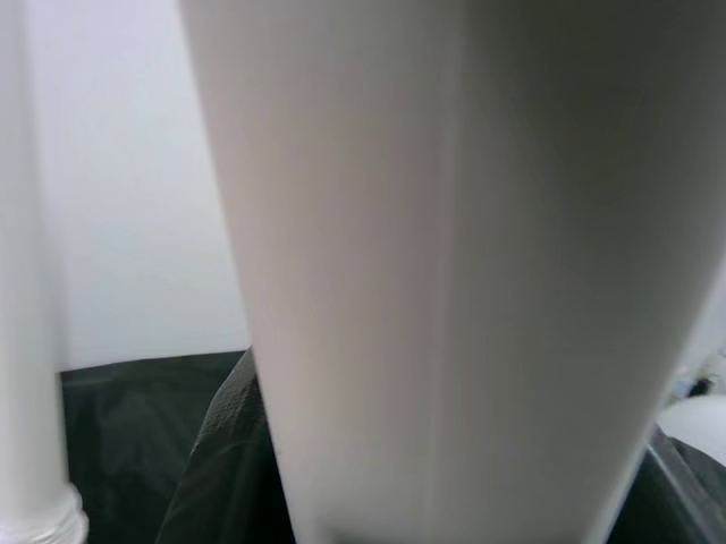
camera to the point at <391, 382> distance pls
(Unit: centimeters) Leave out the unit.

5.6

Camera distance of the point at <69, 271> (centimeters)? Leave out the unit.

41.6

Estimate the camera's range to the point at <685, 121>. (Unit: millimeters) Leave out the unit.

45

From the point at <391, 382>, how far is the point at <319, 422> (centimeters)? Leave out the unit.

1.3

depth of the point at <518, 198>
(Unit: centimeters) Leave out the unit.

4.6

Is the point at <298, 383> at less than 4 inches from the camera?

Yes.

